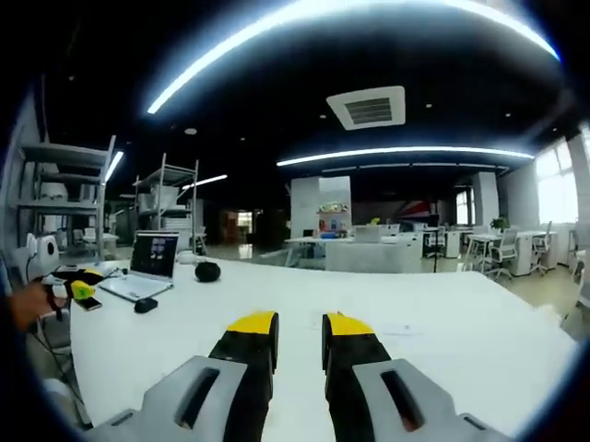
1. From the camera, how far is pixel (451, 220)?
423.0 cm
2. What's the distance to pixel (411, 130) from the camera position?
259.5 cm
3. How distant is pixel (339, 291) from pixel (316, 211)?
489.6 cm
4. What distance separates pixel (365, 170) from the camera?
521.6 cm
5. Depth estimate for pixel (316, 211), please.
559.2 cm
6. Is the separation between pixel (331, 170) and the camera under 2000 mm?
No
